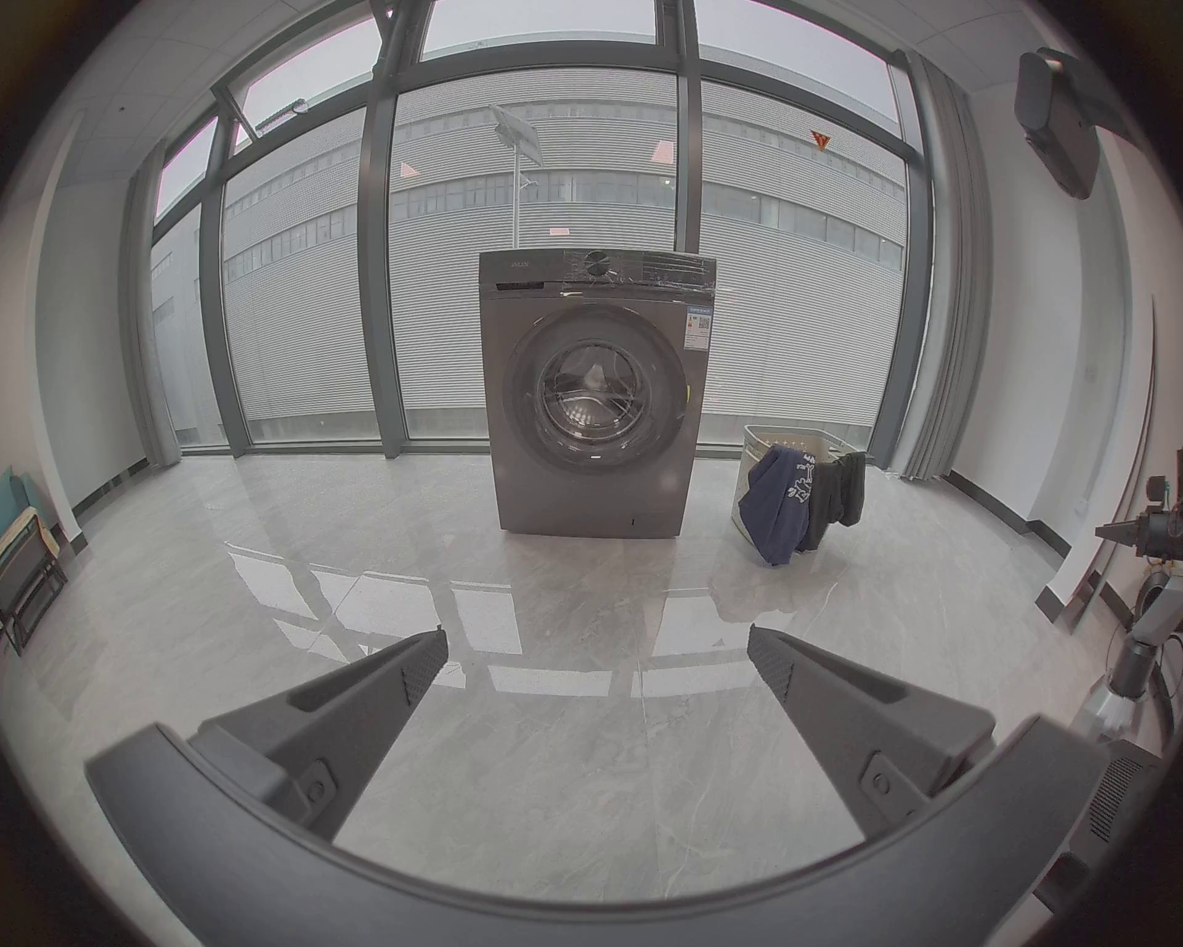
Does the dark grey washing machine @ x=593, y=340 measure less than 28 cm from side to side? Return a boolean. false
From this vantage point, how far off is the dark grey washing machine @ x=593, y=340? 77 cm
